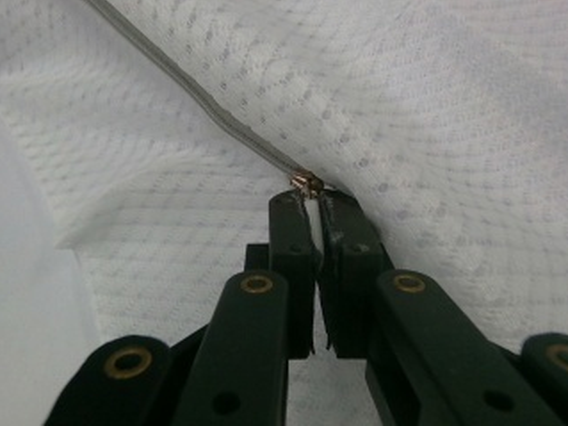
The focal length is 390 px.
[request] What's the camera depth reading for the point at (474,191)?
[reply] Its depth is about 111 mm.
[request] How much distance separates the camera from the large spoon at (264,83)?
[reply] I don't see a large spoon.
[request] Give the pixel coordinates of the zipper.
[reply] (196,97)
